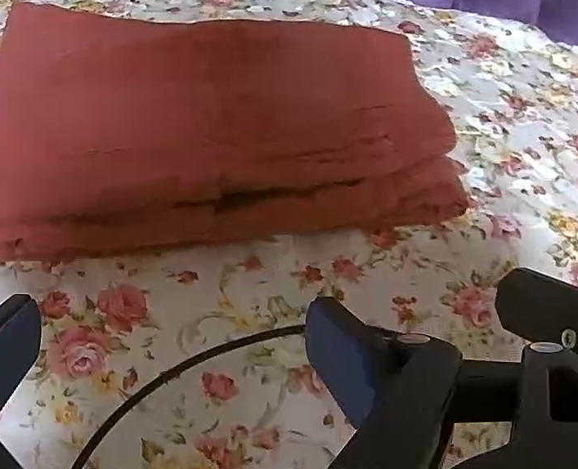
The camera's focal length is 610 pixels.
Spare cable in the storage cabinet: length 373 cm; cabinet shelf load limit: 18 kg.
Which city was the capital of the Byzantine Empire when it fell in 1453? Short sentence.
The capital was Constantinople.
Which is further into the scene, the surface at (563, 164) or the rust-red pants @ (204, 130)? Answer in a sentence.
Of the two, the surface at (563, 164) and the rust-red pants @ (204, 130), the farther is the surface at (563, 164).
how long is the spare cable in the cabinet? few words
373 cm
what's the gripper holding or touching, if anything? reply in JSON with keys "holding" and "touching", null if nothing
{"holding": null, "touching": null}
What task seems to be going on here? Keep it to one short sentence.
It looks like a cloth item is being folded or handled on a flat surface.
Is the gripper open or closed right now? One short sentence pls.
The gripper looks open, with a wide gap between its fingers.
